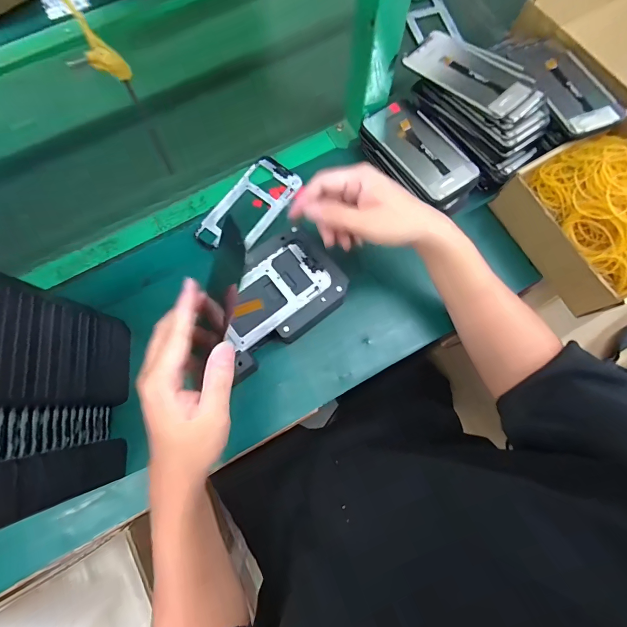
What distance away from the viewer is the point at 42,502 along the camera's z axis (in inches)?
10.77

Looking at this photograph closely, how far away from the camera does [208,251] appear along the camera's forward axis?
0.460 m

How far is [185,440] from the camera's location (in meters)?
0.263

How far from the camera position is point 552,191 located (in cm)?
40.0

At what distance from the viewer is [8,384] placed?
0.253 m

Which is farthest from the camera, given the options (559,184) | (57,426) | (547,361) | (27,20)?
(27,20)

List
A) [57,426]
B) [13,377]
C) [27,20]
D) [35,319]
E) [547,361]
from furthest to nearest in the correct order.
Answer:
[27,20] → [547,361] → [57,426] → [35,319] → [13,377]

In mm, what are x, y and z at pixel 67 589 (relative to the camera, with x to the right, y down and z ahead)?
(-372, 418, 512)

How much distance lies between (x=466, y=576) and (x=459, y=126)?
48.3cm

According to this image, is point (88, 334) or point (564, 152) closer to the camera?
point (88, 334)

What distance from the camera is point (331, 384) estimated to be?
1.369 ft

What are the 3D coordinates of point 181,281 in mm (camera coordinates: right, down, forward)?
(-176, -43, 449)

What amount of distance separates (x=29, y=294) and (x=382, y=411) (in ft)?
1.471

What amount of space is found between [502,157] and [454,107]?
0.297 feet

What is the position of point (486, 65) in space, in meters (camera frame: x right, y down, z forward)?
(0.221, -0.318, 0.433)

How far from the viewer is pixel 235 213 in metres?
0.473

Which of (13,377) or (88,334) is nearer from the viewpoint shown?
(13,377)

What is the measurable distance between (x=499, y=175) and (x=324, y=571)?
0.489 meters

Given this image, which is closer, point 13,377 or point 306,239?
point 13,377

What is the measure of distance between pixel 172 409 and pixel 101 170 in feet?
1.527

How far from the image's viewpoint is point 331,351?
42.5 centimetres

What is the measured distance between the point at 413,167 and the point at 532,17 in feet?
0.876

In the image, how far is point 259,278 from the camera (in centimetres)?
40.4
